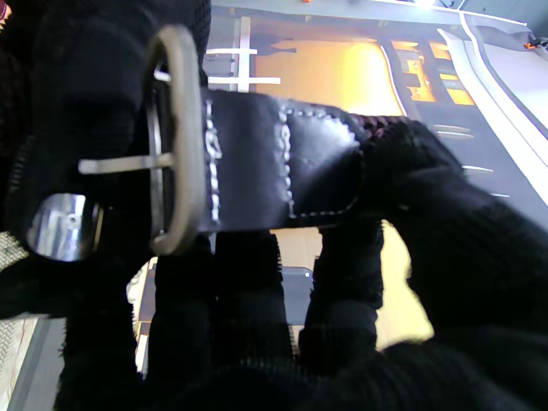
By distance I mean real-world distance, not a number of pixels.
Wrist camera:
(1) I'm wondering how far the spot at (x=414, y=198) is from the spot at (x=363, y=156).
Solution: The distance is about 22 millimeters.
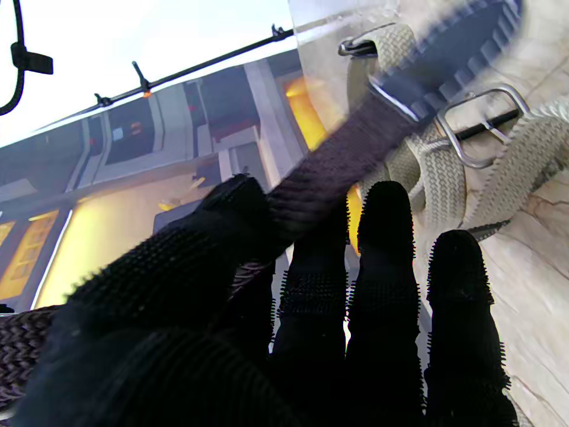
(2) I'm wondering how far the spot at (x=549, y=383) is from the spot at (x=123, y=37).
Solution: The distance is about 1145 millimeters.
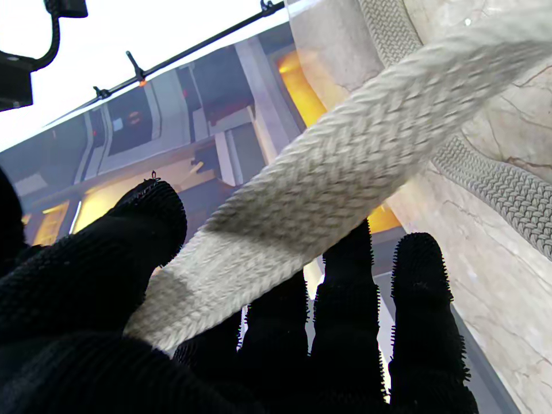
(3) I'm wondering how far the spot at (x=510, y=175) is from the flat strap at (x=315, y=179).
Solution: The distance is about 188 millimeters.
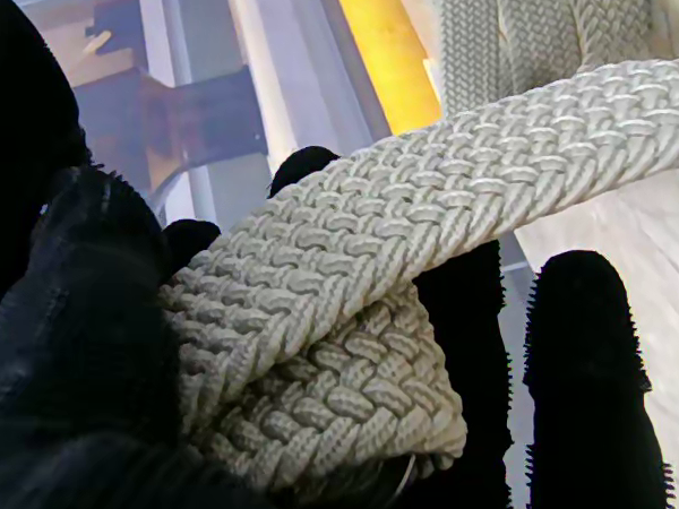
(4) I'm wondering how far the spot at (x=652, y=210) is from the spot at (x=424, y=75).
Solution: The distance is about 360 millimeters.
